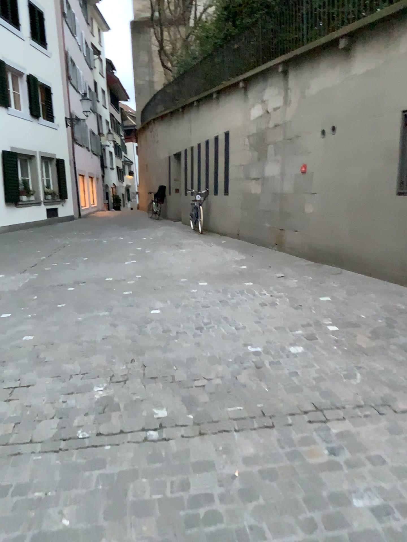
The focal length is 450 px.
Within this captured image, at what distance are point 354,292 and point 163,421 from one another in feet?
10.4

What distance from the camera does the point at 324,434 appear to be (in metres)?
2.20

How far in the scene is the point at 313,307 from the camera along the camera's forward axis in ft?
14.5

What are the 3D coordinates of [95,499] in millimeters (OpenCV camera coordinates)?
(-437, 958, 1829)

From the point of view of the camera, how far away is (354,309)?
4277 millimetres

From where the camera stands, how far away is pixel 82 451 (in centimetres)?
219

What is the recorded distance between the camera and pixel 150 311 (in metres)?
4.56

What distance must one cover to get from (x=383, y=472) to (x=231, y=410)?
856 millimetres

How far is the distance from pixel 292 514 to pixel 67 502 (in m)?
0.90

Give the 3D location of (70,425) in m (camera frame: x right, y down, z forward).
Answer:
(-0.72, 0.87, 2.44)

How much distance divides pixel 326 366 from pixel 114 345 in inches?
66.0

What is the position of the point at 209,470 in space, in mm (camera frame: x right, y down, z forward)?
(32, 906, 1980)

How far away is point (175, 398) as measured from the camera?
2684 mm

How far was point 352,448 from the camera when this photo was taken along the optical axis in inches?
81.3

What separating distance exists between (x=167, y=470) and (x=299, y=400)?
92cm

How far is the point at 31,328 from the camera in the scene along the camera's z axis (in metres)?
4.20

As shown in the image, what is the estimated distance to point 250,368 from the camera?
3.05 m

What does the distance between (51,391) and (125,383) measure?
47 cm
